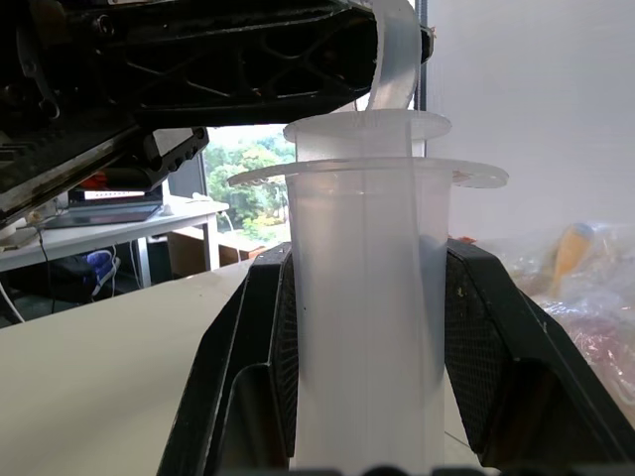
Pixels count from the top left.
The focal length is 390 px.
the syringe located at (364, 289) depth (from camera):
0.078 meters
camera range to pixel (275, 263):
0.084 meters
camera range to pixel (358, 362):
0.080 meters
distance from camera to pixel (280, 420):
0.065 meters
